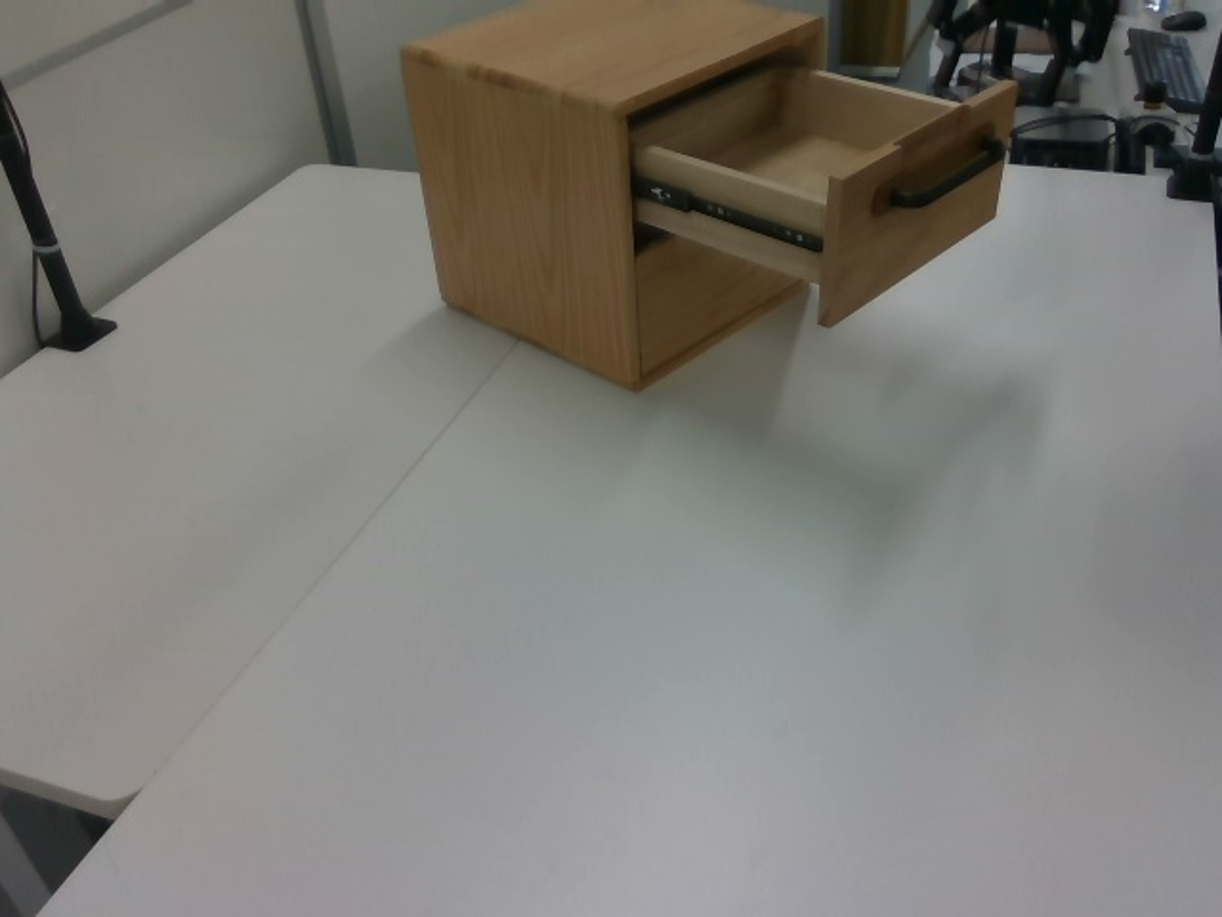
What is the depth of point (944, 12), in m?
0.966
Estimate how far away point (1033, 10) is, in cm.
96.7
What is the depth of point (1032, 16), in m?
0.970
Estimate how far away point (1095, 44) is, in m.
0.983
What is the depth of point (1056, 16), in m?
0.964
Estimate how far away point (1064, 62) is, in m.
0.991
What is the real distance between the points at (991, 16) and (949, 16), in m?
0.034
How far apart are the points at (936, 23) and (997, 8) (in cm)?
4.9
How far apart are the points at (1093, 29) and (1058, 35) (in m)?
0.031
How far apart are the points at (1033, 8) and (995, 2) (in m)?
0.034
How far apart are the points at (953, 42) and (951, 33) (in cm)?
0.8
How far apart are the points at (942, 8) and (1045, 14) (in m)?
0.087
